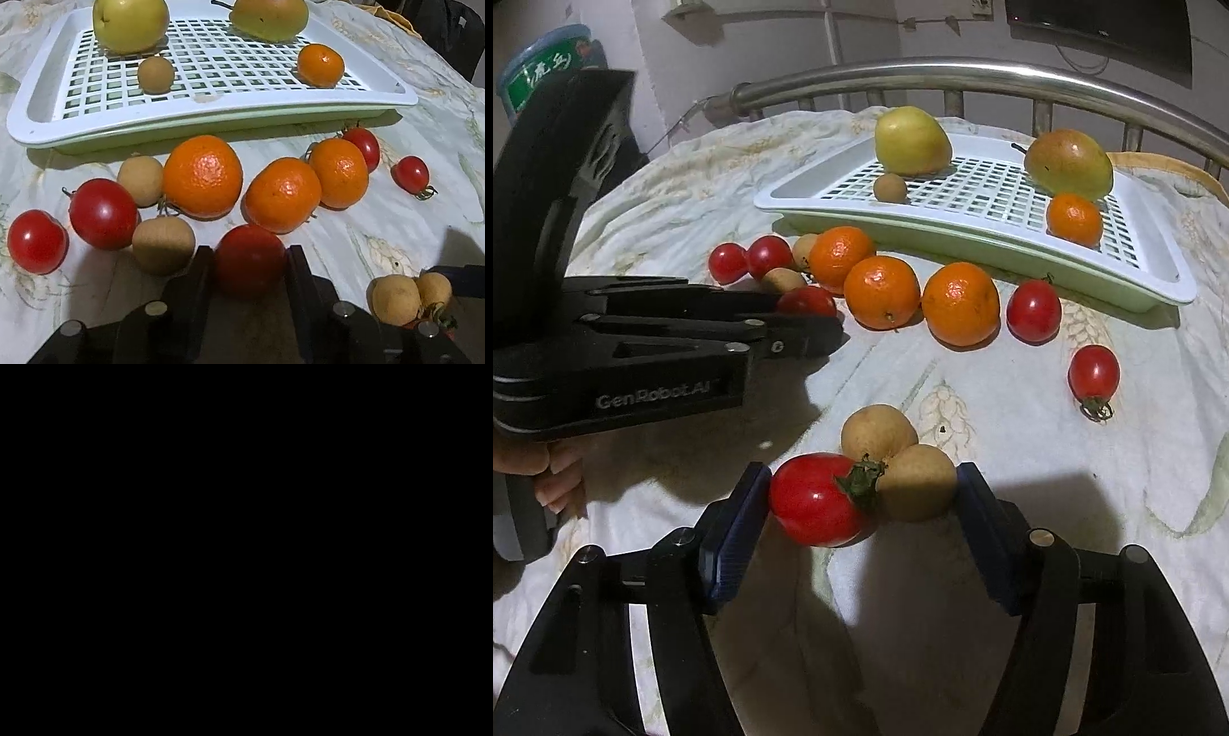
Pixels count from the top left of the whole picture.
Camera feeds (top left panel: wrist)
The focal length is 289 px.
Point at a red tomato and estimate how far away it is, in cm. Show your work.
Position in the image: (251, 259)
Edges: (249, 224), (252, 297)
Apparent span = √((252 − 249)² + (297 − 224)²) = 73 px
True span ≈ 2.9 cm
Distance = focal length × true span / apparent span = 289 × 2.9 / 73 = 11.5 cm
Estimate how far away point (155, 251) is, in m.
0.110
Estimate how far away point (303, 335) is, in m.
0.075
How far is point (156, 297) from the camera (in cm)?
10.8
